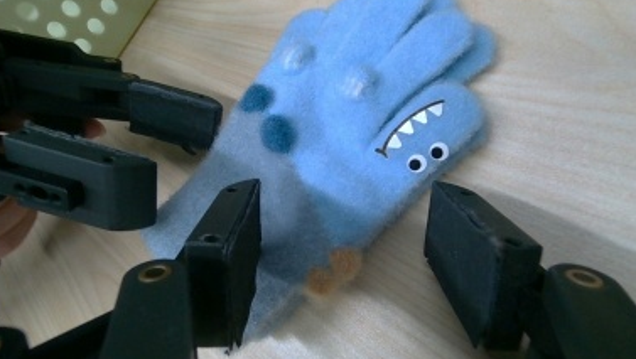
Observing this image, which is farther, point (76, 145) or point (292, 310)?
point (292, 310)

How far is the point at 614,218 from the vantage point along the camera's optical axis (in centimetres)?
9.6

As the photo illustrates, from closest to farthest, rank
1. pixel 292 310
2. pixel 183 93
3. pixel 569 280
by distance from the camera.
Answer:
pixel 569 280 < pixel 292 310 < pixel 183 93

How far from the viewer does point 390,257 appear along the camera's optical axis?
4.68 inches

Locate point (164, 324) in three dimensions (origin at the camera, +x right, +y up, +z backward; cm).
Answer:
(-2.2, -2.1, -5.1)

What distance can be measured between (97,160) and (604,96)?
0.470 feet

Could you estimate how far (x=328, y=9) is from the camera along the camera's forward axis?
153 millimetres

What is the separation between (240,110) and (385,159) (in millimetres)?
55

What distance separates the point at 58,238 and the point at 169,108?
124 mm

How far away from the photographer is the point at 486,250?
2.78 inches

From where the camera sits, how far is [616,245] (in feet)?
0.309

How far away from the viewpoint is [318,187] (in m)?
0.125

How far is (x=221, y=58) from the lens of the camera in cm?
19.3

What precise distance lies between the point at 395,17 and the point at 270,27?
0.075m

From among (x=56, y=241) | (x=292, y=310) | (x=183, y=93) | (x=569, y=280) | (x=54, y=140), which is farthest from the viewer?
(x=56, y=241)

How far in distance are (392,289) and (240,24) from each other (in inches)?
6.11

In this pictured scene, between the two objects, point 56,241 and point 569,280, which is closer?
point 569,280

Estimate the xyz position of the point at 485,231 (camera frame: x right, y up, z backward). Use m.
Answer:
(0.032, -0.010, -0.072)

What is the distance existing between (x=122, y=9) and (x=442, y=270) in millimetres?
244

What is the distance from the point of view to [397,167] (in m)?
0.118

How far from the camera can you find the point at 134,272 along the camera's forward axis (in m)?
0.063

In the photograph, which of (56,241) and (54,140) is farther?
(56,241)

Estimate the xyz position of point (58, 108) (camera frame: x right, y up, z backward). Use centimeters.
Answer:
(-11.1, 3.0, -15.2)
